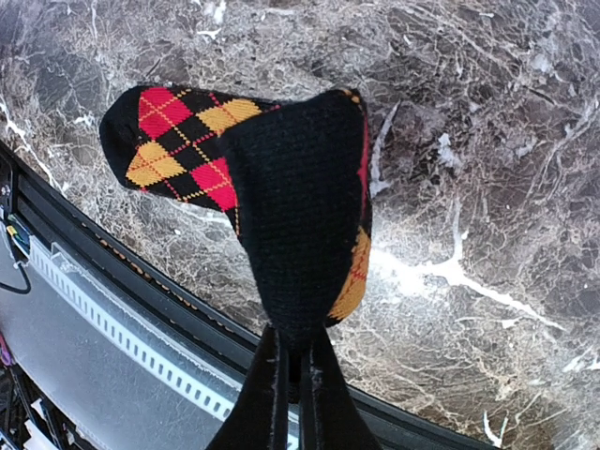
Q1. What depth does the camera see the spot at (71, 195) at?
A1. approx. 25.6 cm

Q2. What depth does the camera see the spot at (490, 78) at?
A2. approx. 13.6 cm

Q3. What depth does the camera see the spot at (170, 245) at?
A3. approx. 23.0 cm

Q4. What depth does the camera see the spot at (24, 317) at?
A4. approx. 37.4 cm

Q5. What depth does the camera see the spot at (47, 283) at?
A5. approx. 31.1 cm

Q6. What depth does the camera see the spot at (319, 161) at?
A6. approx. 7.4 cm

